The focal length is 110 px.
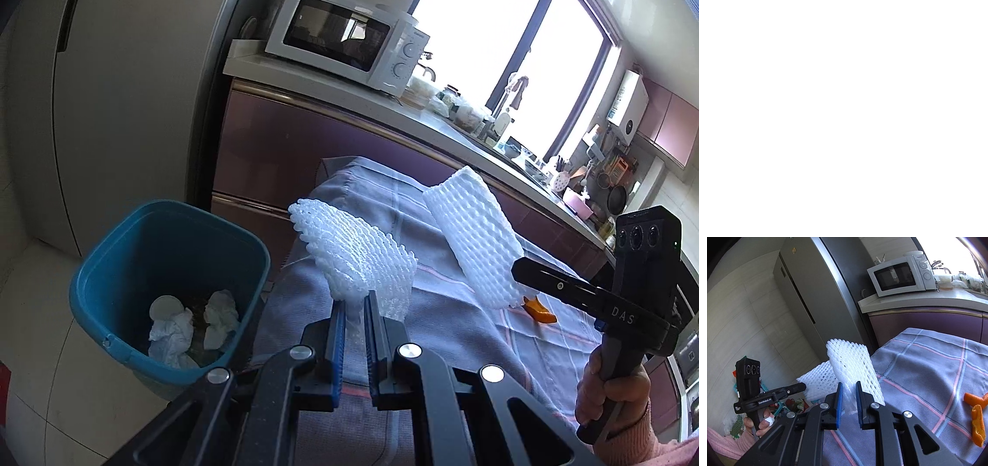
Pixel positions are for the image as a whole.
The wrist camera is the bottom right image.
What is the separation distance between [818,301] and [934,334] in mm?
767

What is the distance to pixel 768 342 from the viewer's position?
3.401 ft

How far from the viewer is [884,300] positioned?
1.864 ft

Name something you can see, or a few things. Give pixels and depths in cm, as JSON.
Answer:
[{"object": "checked cloth", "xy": [926, 364], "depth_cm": 18.6}]

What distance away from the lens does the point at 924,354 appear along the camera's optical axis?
22.1 cm

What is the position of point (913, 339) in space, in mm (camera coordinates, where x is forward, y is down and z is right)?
(282, -59, 200)

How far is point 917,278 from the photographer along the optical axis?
1.312 ft

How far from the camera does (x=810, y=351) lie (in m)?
1.432

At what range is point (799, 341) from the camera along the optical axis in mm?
1304

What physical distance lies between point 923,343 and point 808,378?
0.310m

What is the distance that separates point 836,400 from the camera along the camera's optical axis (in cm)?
8.3

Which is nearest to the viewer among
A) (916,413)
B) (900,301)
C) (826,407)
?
(826,407)

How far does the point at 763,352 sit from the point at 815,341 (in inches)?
26.69

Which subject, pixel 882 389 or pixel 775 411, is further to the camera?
pixel 775 411

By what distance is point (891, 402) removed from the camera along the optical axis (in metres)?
0.169

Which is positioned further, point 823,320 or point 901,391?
point 823,320

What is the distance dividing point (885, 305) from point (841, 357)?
523mm

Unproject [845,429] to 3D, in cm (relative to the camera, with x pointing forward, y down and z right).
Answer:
(17.0, 13.1, -0.5)
